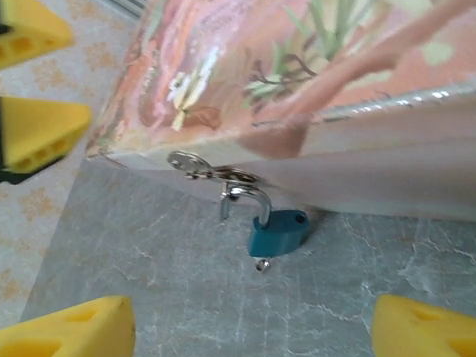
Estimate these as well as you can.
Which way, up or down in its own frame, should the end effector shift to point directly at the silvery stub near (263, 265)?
down
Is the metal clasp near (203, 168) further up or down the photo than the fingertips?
Up.
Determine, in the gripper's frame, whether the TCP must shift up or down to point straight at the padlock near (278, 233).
down
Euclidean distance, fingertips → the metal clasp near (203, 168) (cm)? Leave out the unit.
6.0
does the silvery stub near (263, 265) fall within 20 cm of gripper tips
Yes.
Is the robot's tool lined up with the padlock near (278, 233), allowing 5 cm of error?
Yes.
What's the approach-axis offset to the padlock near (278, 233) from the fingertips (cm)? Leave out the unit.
7.1
